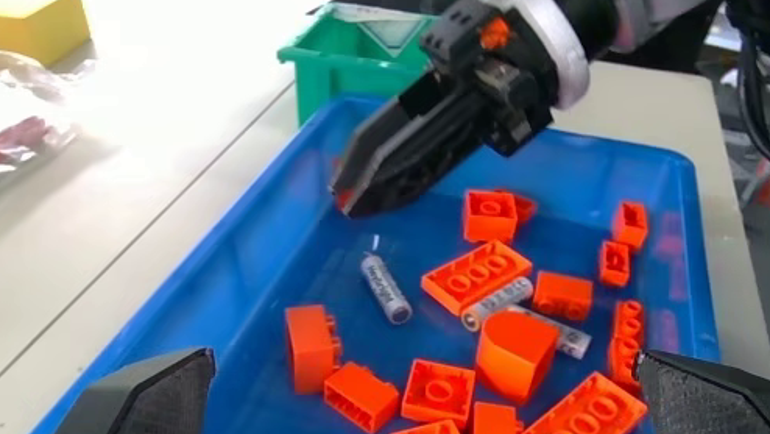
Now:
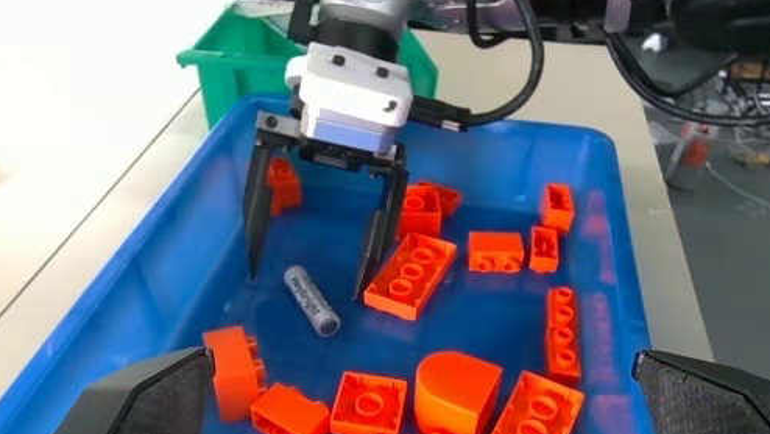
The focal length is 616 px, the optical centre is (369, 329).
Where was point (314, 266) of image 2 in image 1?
[391, 257]
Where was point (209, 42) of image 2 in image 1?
[308, 42]
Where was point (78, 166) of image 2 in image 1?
[173, 149]
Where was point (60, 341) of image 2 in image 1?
[163, 299]
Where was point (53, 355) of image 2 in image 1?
[157, 310]
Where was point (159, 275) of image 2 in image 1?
[250, 252]
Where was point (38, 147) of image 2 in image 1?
[137, 129]
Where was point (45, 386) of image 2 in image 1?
[149, 338]
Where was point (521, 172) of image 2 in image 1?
[598, 188]
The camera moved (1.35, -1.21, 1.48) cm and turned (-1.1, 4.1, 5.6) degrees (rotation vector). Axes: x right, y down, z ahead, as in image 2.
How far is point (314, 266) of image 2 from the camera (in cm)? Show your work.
Same point in image 1: (391, 257)
Lens distortion: small
Corrected for the turn = (391, 257) rotated by (1.1, -4.1, -5.6) degrees = (339, 245)
Parallax in x = 339 - 314 = 25 px
Pixels from centre = 339 - 369 = -30 px
Depth = (focal length * move right - pixels from centre * move ahead) / parallax = (616 * 1.35 - (-30) * 1.48) / 25 = (831.6 - (-44.4)) / 25 = 876 / 25 = 35.0 cm
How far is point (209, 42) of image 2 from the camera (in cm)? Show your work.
Same point in image 1: (308, 42)
Lens distortion: small
Corrected for the turn = (308, 42) rotated by (1.1, -4.1, -5.6) degrees = (233, 34)
Parallax in x = 233 - 209 = 24 px
Pixels from centre = 233 - 369 = -136 px
Depth = (focal length * move right - pixels from centre * move ahead) / parallax = (616 * 1.35 - (-136) * 1.48) / 24 = (831.6 - (-201.28)) / 24 = 1032.88 / 24 = 43.0 cm
